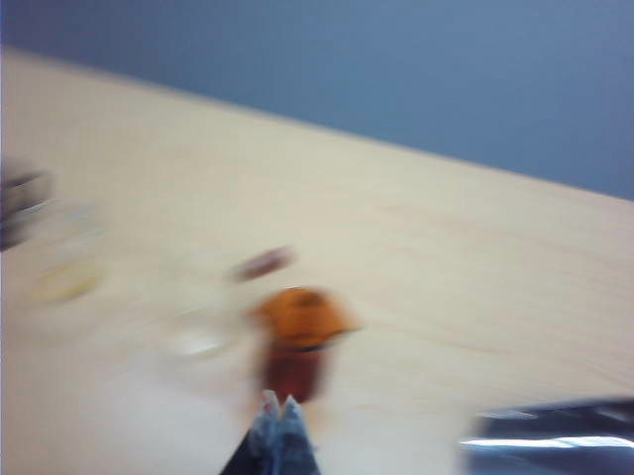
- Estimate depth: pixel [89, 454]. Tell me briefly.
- The camera is separated from pixel [89, 454] by 270 mm.
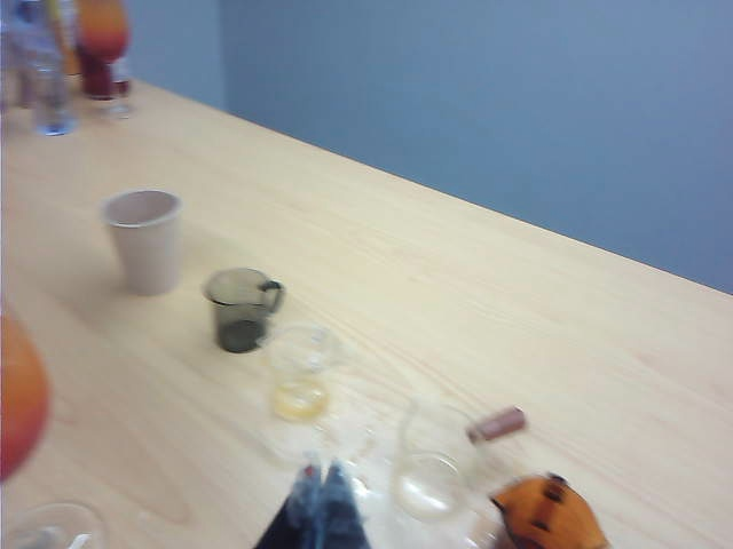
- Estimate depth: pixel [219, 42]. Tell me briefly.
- The camera is separated from pixel [219, 42] by 1977 mm.
